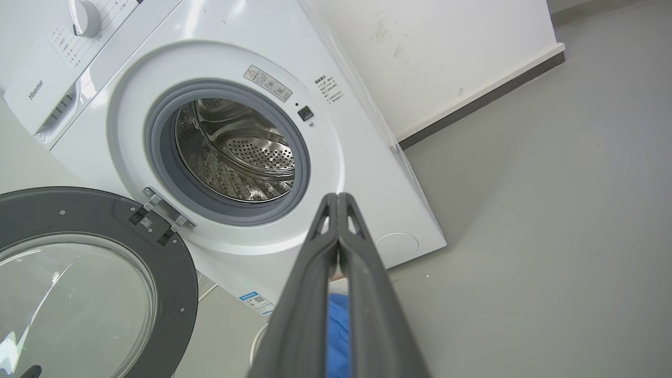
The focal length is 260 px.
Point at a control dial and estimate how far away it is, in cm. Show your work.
Pixel: (84, 16)
Opposite edges: (72, 20), (99, 15)
Span in pixels = sqrt((99 - 72)**2 + (20 - 15)**2) = 27 px
Physical span ~ 4.4 cm
Distance = focal length * physical span / span in pixels = 260 * 4.4 / 27 = 42.4 cm
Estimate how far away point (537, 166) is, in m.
0.686
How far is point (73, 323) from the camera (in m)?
0.433
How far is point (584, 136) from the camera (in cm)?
66.1
